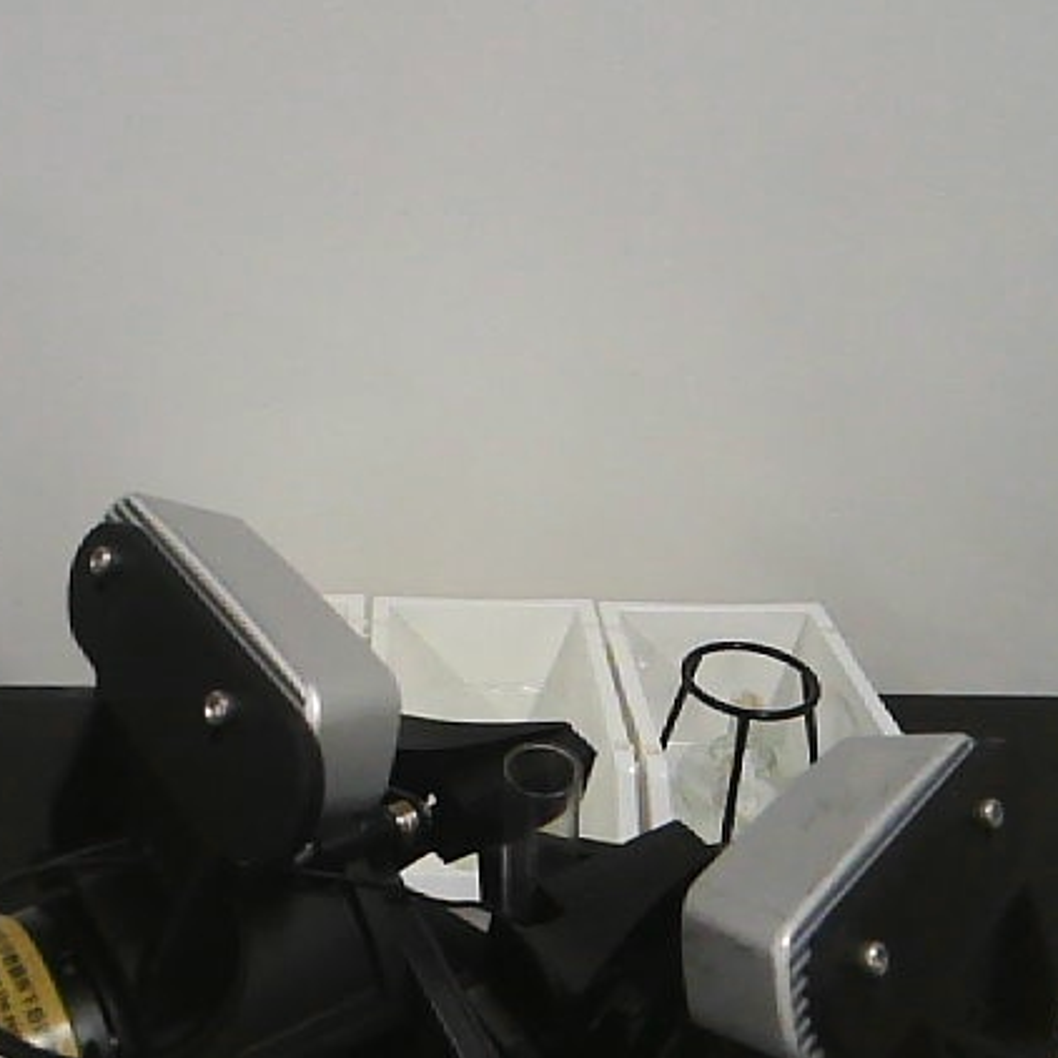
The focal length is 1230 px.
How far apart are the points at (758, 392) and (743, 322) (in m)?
0.053
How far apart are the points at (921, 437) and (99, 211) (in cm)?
59.2
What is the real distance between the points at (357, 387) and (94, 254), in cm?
19.8
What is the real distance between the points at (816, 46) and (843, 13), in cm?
2.4
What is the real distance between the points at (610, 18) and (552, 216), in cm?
12.4
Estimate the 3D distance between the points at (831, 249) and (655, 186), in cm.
12.8
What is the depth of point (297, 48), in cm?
77.4
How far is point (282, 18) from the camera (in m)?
0.766
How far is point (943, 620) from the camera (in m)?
0.938
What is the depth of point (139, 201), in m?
0.812
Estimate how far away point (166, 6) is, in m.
0.766
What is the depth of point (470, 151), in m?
0.797
